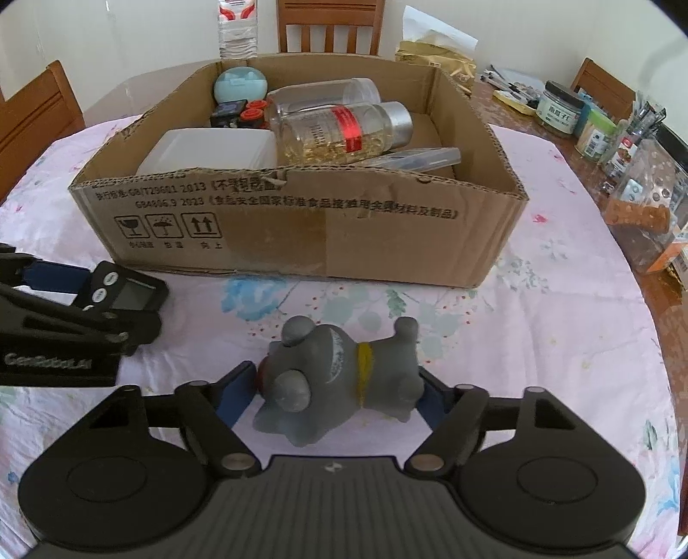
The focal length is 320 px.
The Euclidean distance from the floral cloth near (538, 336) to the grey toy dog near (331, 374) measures 5.8 inches.
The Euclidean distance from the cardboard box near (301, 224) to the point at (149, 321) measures 3.7 inches.
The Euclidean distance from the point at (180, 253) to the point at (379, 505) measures 6.9 inches.
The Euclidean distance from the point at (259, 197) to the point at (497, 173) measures 5.2 inches.
